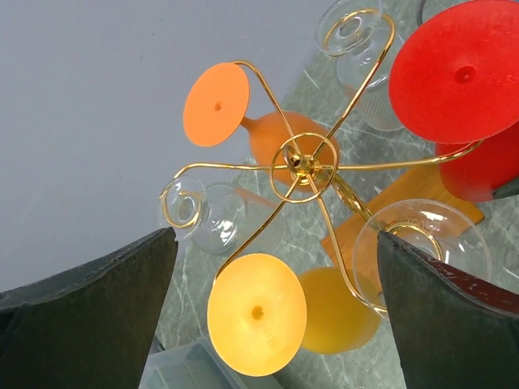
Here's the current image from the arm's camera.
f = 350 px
Give the lateral move that would center the gripper on the gold rack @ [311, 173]. Report lengths in inches. Roughly is fine. Format: JSON Positive means right.

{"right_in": 1}

